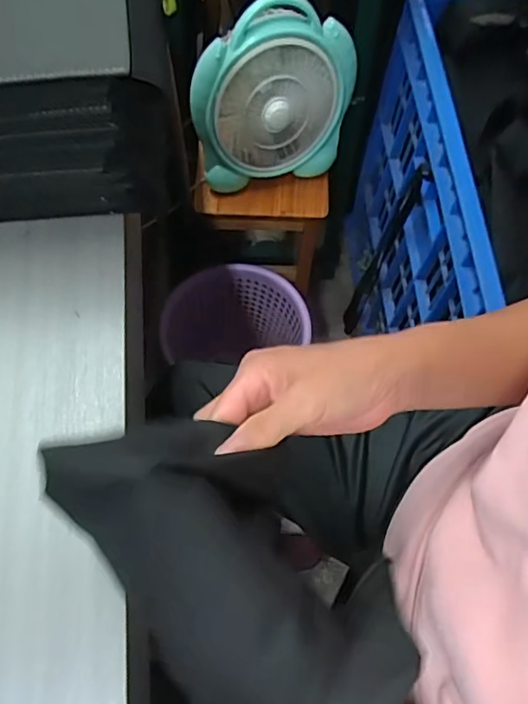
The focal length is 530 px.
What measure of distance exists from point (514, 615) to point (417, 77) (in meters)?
0.84

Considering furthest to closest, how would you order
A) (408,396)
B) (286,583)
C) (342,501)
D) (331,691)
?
(342,501), (408,396), (286,583), (331,691)

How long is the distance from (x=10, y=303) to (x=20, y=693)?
12.94 inches

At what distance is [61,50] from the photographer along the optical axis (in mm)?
459

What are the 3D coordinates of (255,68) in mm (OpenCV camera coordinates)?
(-22, -413, 891)

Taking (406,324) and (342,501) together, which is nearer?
(342,501)

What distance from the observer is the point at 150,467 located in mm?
264

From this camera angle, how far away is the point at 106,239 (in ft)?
1.69

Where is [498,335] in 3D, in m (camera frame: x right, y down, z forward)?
(0.141, -0.006, 0.356)

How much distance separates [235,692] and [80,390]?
10.72 inches

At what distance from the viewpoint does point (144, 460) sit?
0.27m

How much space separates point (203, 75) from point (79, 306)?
47.3cm

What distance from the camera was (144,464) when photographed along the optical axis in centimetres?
26.6

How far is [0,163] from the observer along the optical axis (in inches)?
16.99

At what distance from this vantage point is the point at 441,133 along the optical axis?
836 mm

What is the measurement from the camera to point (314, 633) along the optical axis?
27.6cm

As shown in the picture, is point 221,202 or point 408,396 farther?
point 221,202

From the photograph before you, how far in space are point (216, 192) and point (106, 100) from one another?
541mm

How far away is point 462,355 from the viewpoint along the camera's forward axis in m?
0.34

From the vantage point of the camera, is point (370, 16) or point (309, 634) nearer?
point (309, 634)

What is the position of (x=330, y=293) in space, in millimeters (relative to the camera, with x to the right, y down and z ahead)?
(157, -132, 1420)

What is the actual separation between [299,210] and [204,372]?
46.7 cm

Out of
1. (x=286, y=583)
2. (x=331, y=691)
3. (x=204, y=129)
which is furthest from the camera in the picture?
(x=204, y=129)
